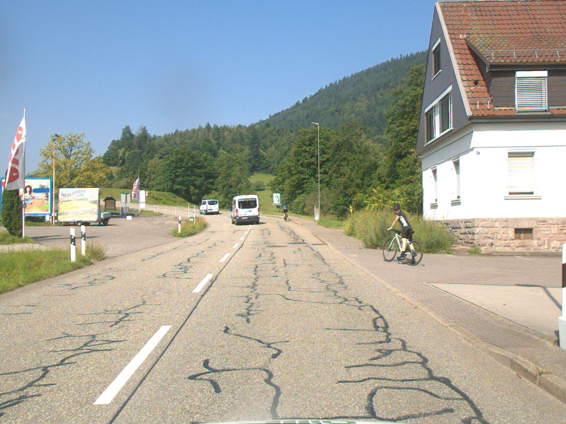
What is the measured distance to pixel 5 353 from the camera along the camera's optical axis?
6281 mm

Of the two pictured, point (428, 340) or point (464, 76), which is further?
point (464, 76)

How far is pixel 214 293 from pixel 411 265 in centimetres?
709

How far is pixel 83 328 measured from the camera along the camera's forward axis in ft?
24.3

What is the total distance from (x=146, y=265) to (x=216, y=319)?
26.3 ft

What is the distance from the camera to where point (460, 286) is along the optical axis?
11080mm

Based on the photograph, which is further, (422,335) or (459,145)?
(459,145)

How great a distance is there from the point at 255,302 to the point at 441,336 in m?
3.33

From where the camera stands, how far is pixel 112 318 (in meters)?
7.98

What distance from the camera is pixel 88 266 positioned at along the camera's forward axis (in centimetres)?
1552

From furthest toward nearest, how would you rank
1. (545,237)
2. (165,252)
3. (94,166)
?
(94,166) → (545,237) → (165,252)

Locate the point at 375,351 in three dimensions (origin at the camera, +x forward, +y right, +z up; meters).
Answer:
(6.19, 1.00, -1.44)

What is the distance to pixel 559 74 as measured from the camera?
21.5m

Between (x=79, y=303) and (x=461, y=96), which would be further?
(x=461, y=96)

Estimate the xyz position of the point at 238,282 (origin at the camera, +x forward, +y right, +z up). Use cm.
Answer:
(1143, -89, -135)

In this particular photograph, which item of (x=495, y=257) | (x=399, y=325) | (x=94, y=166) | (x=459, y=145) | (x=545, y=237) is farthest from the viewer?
(x=94, y=166)

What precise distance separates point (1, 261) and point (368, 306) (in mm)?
12503

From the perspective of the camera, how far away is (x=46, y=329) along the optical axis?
24.5 feet

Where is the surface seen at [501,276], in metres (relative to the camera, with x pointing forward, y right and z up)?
(13.52, 5.16, -1.45)

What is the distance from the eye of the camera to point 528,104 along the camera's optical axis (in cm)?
2412

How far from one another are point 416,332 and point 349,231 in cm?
2250

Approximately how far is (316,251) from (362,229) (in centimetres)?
751

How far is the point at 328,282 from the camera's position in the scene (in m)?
11.8
